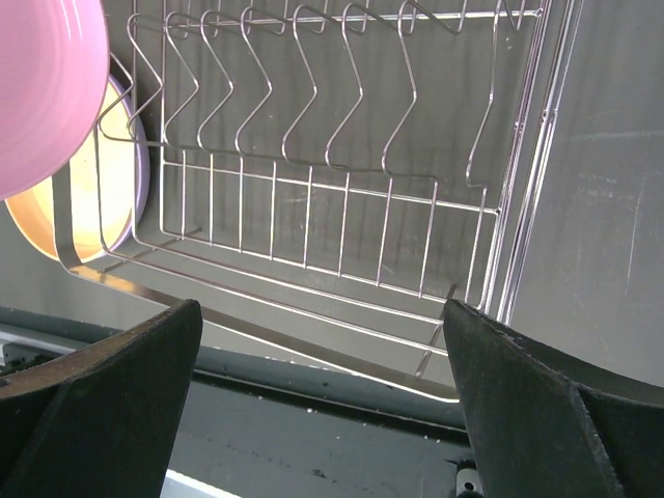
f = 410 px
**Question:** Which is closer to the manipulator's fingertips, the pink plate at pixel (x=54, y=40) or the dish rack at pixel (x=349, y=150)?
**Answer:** That's the dish rack.

